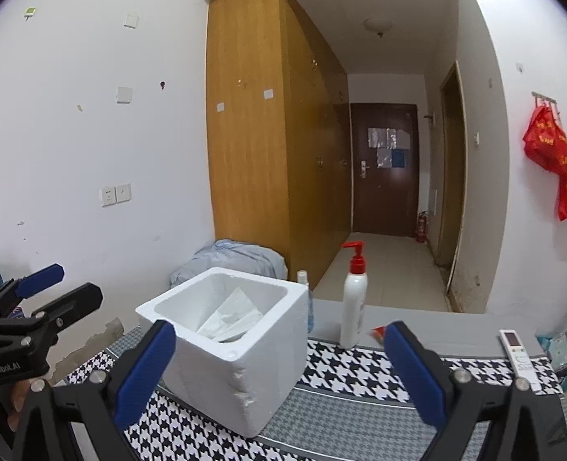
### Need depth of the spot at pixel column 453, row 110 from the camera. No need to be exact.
~198 centimetres.

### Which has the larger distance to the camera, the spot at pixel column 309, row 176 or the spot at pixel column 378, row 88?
The spot at pixel column 378, row 88.

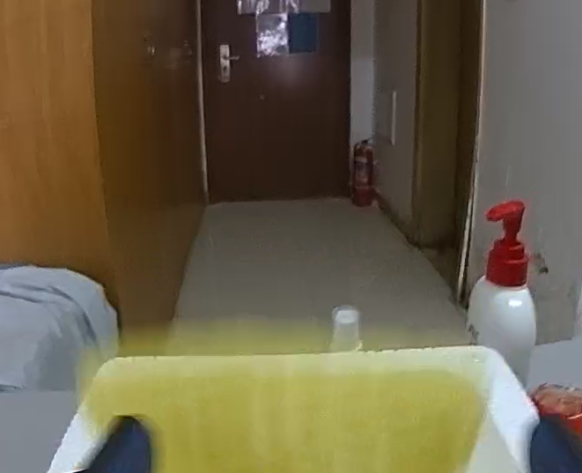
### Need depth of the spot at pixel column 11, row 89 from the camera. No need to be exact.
~119 centimetres.

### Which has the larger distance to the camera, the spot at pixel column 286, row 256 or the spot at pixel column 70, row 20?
The spot at pixel column 286, row 256.

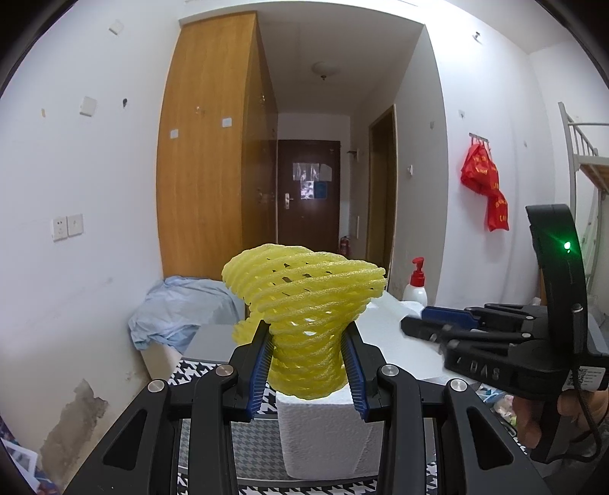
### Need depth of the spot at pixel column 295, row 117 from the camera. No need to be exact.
~338 centimetres.

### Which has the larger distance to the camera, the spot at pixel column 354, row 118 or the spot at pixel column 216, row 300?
The spot at pixel column 354, row 118.

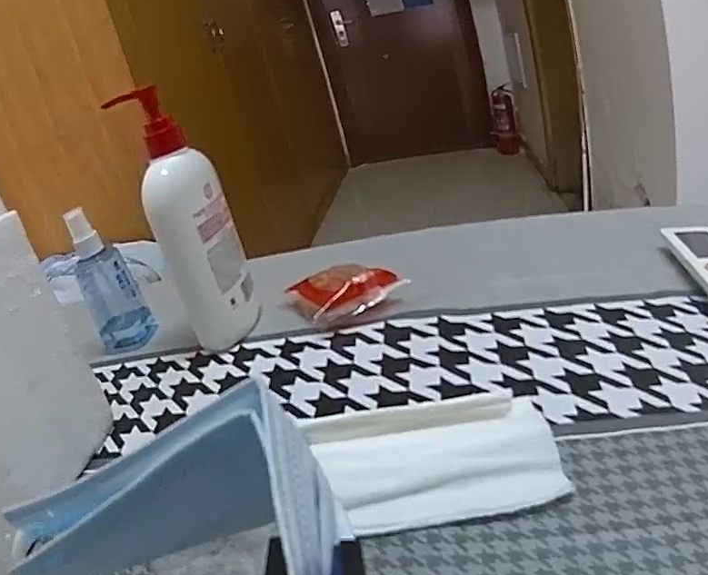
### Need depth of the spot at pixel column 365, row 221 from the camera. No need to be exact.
~284 centimetres.

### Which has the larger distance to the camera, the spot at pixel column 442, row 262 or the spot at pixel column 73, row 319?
The spot at pixel column 73, row 319.

